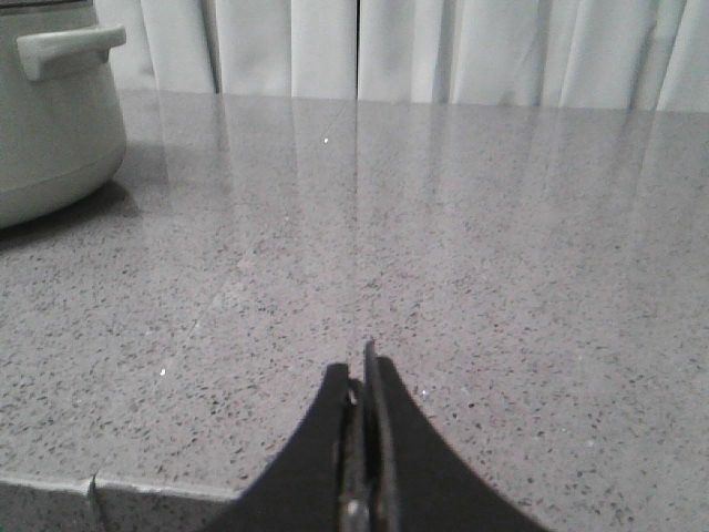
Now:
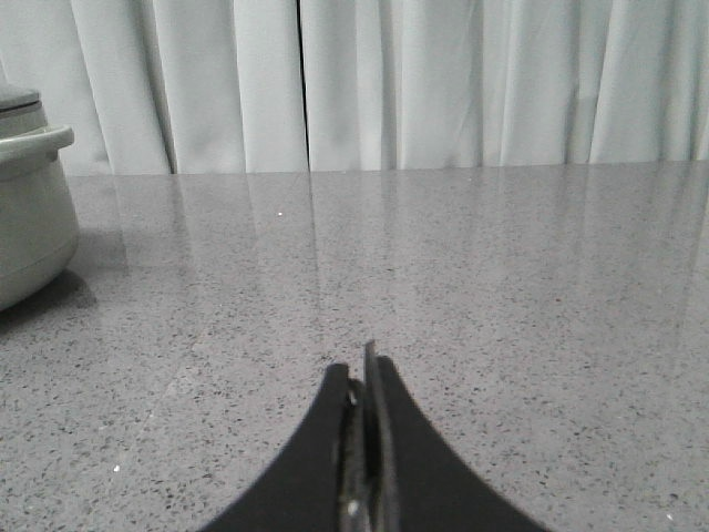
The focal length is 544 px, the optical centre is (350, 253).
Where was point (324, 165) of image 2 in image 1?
[372, 94]
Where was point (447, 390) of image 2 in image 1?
[496, 327]
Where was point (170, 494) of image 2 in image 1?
[215, 401]
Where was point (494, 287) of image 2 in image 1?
[549, 229]
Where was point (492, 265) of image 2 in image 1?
[547, 207]
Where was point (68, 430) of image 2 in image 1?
[115, 332]
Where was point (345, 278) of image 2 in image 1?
[392, 209]
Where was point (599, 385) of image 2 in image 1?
[659, 335]
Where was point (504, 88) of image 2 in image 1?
[574, 20]
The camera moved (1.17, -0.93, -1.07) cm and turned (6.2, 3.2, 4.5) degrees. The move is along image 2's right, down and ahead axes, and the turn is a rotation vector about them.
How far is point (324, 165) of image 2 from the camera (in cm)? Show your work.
Match in image 1: (372, 94)
Lens distortion: small
Without the rotation = (372, 94) rotated by (-6.2, -3.2, -4.5) degrees = (331, 156)
Shift in y = 156 - 165 = -9 px, too small to triangulate
Depth: about 77.2 cm
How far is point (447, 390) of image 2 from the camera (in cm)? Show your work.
Match in image 1: (496, 327)
Lens distortion: small
Without the rotation = (496, 327) rotated by (-6.2, -3.2, -4.5) degrees = (474, 376)
Shift in x = 474 - 447 = 27 px
Pixels from centre = 474 - 350 = 124 px
Depth = (focal length * move right - pixels from centre * move ahead) / shift = (544 * 1.17 - 124 * (-1.07)) / 27 = (636.48 - (-132.68)) / 27 = 769.16 / 27 = 28.5 cm
